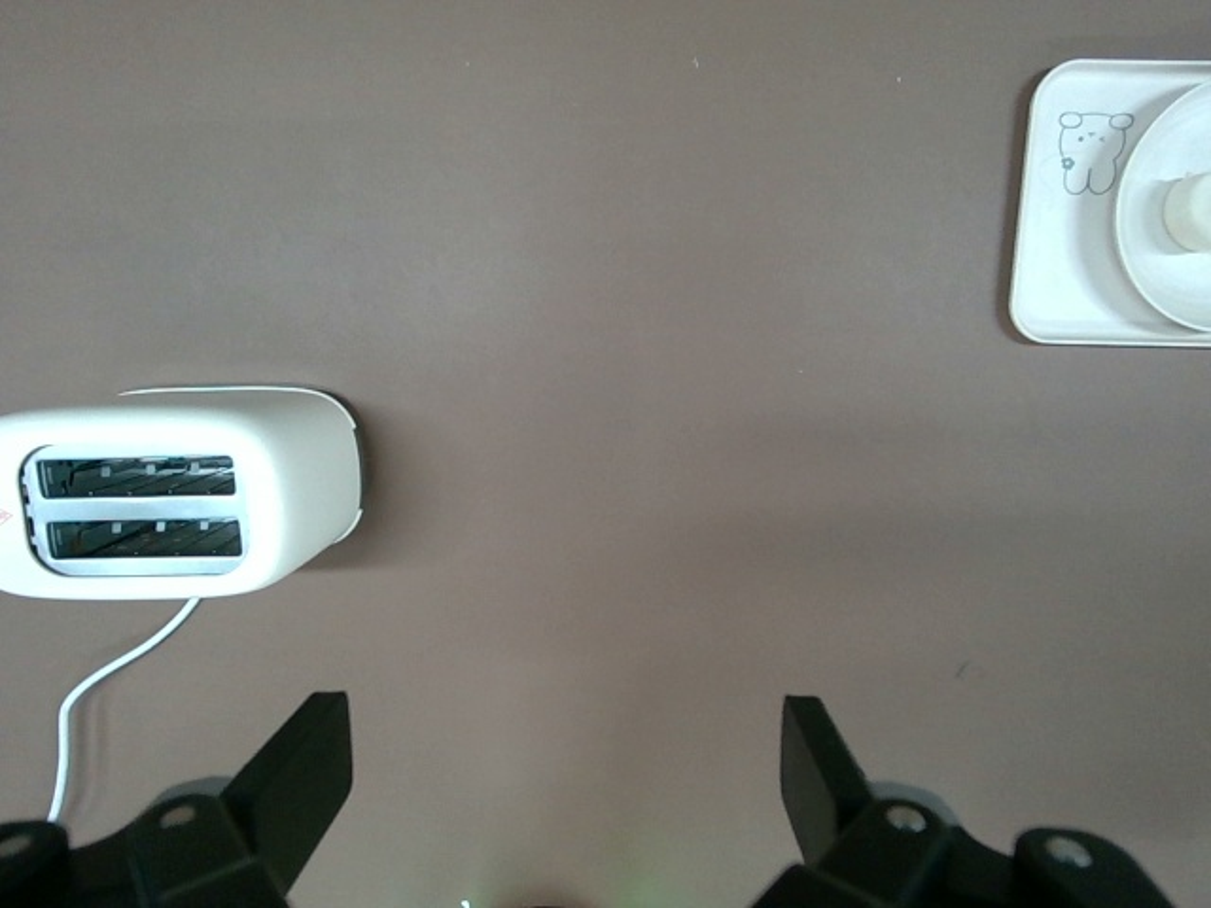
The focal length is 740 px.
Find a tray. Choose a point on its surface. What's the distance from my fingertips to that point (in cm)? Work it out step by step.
Where the fingertips would meet: at (565, 739), depth ≈ 16.4 cm
Tray: at (1062, 263), depth ≈ 60.4 cm
Forward = object depth − fingertip depth = 60.4 − 16.4 = 44.0 cm
Right of the fingertips ≈ 38.5 cm
Down from the fingertips ≈ -22.7 cm
Straight-line distance = √(forward² + right² + down²) = √(44.0² + 38.5² + (-22.7)²) = 62.7 cm
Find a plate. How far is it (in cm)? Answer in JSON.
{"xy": [1155, 263], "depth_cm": 60.5}
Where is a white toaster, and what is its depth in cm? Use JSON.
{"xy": [180, 496], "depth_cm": 48.9}
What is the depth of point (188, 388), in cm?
61.9
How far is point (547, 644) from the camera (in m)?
0.663
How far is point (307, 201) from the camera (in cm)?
59.8
